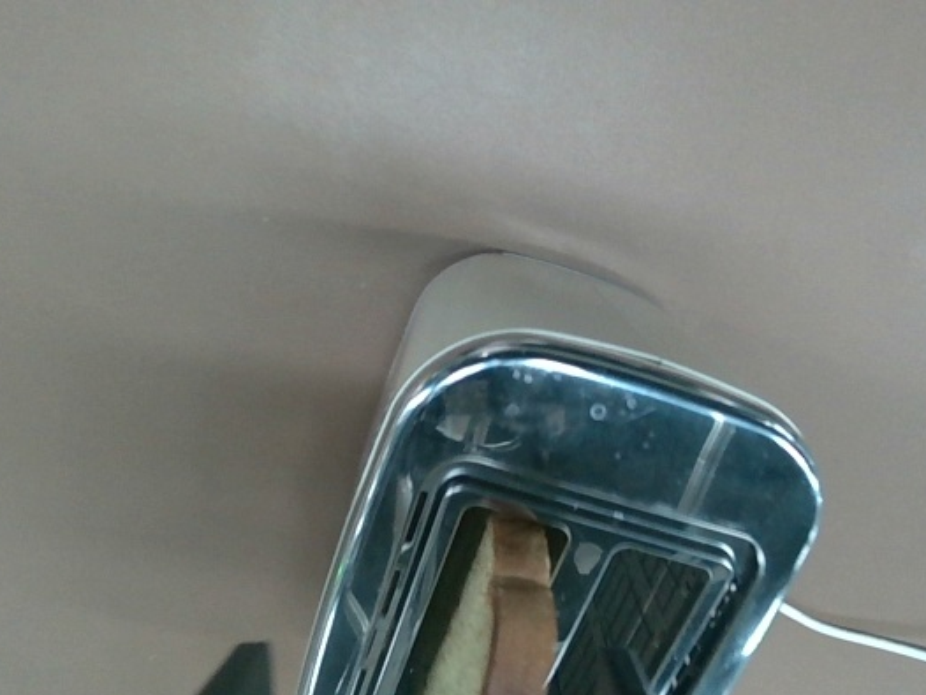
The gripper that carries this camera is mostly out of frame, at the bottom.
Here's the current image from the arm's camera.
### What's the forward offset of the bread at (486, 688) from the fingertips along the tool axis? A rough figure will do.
0.01 m.

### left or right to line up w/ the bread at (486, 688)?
Right.

